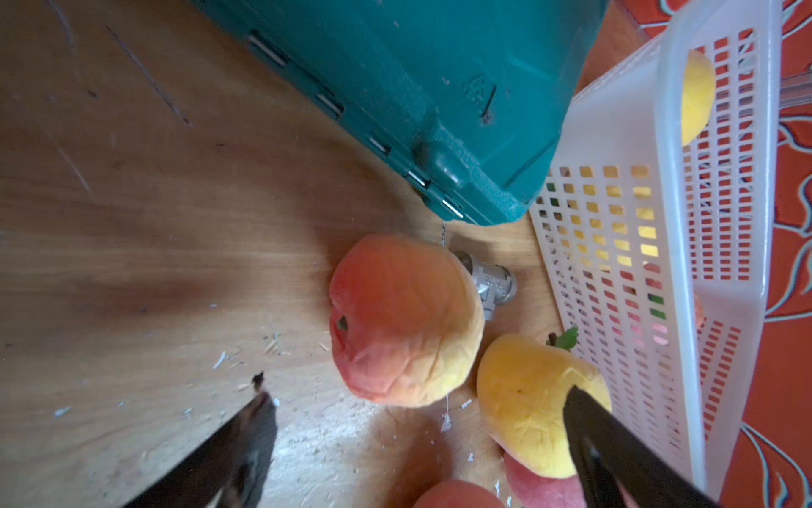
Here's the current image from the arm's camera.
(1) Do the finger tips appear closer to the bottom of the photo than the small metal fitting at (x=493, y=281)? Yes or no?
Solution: Yes.
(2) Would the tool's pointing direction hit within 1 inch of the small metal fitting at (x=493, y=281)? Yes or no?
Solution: No.
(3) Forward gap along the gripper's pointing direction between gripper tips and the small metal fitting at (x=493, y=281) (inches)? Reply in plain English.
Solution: 3.7 inches more.
